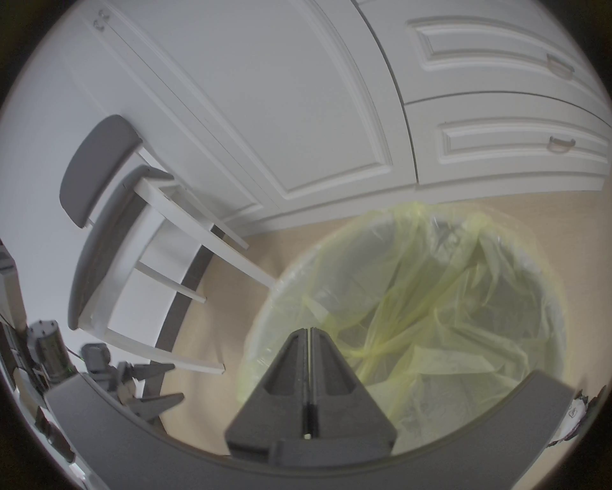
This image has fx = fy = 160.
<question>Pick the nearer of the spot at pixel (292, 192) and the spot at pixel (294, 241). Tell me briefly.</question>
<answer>The spot at pixel (292, 192) sits closer.</answer>
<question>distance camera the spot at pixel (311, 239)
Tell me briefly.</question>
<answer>0.531 m, roughly.</answer>
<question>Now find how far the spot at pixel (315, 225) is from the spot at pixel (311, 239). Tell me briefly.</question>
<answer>That's roughly 0.057 m.</answer>
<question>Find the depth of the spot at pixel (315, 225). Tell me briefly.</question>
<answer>Estimated at 0.558 m.</answer>
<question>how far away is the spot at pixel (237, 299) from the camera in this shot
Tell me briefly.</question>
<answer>The spot at pixel (237, 299) sits about 0.555 m away.</answer>
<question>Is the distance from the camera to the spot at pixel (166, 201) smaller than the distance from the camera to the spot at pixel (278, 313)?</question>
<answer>No.</answer>
